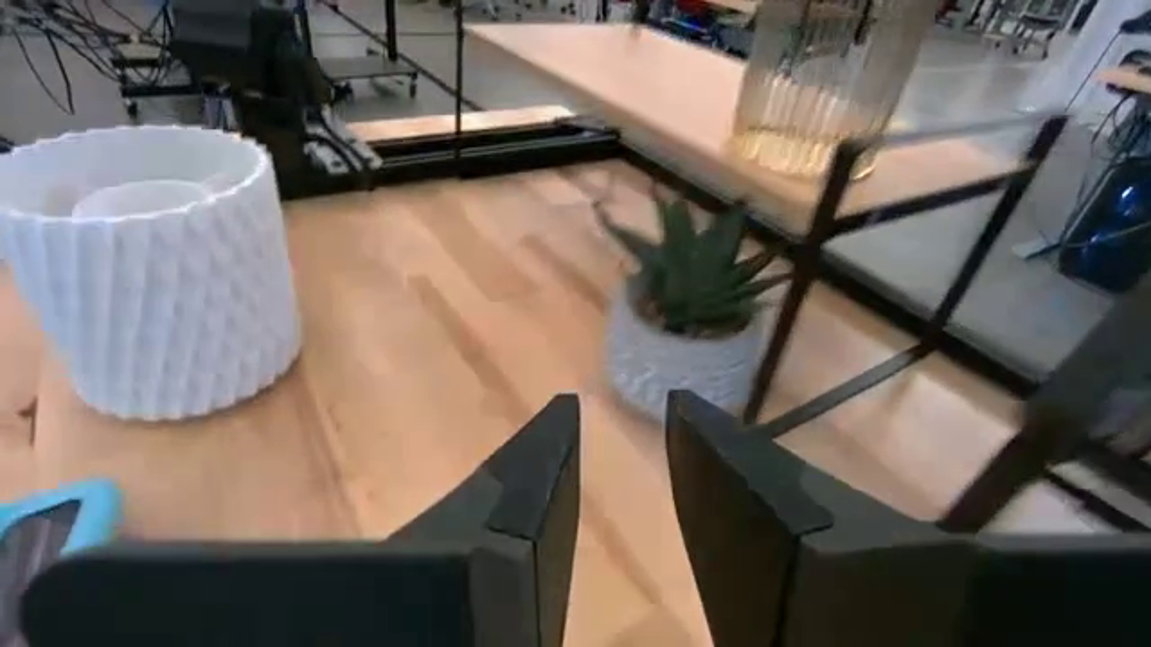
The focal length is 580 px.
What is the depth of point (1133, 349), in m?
0.186
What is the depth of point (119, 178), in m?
0.304
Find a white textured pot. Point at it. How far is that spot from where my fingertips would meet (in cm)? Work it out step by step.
Where the fingertips would meet: pixel (630, 424), depth ≈ 10.9 cm
White textured pot: pixel (146, 245), depth ≈ 25.0 cm
Forward = object depth − fingertip depth = 25.0 − 10.9 = 14.1 cm
Right of the fingertips ≈ -19.6 cm
Down from the fingertips ≈ -5.3 cm
Straight-line distance = √(forward² + right² + down²) = √(14.1² + (-19.6)² + (-5.3)²) = 24.7 cm
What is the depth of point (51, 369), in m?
0.329
